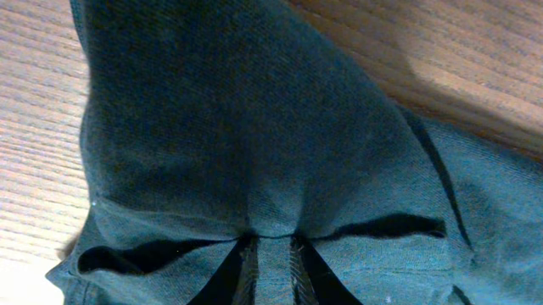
Q1. the 3d offset from hand to the garment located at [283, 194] in hand frame
A1. Right by 4 mm / up by 21 mm / forward by 4 mm

